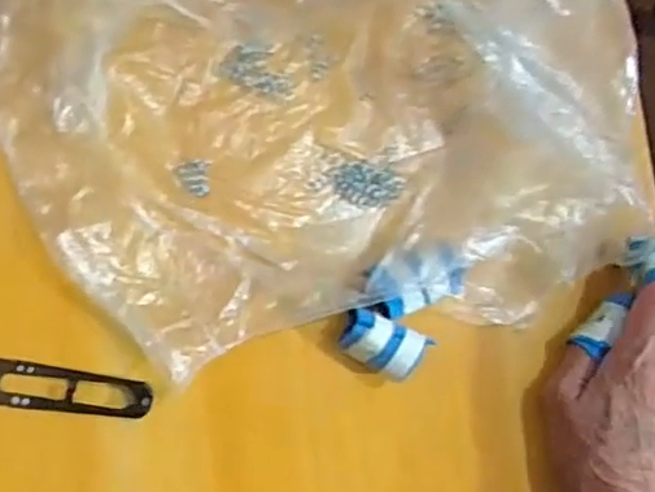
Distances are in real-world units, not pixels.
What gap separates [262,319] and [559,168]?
0.160m

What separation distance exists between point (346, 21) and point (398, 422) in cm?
21.1

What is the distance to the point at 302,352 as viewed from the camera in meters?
0.373

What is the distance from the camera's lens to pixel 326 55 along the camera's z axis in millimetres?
393

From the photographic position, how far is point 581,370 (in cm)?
38.5

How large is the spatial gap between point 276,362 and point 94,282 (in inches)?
3.95

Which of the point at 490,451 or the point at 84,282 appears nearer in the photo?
the point at 84,282

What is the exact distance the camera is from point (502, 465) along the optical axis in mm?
389

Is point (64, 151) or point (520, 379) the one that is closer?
point (64, 151)

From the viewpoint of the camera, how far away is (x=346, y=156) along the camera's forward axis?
38.9cm

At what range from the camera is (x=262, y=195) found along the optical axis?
0.380 m

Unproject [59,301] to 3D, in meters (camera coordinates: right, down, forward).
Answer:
(-0.132, 0.027, 0.343)

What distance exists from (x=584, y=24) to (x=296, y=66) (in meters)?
0.139

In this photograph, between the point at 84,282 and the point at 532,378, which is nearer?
the point at 84,282

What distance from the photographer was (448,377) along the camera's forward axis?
0.394 m

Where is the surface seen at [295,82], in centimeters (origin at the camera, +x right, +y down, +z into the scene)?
(-1.8, -8.6, 39.1)

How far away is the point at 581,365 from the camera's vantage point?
387mm

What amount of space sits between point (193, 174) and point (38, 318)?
106 millimetres

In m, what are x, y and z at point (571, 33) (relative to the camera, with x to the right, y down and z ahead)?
(0.116, -0.103, 0.381)

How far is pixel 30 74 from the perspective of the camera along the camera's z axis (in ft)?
1.159

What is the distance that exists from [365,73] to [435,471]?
0.690 ft
